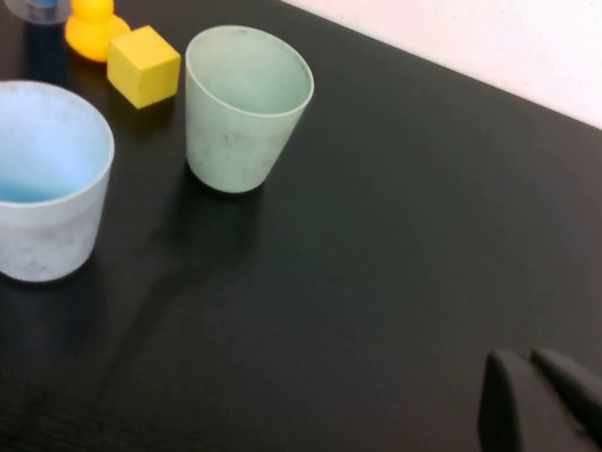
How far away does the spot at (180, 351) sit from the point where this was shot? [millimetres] Looks like 321 mm.
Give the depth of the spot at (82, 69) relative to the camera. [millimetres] Maybe 434 mm.
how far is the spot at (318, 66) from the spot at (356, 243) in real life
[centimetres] roughly 19.9 cm
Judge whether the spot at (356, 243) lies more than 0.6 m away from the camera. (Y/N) N.
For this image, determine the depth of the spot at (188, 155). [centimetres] It's about 39.7 cm away.
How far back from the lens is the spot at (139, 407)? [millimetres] Approximately 297 mm.
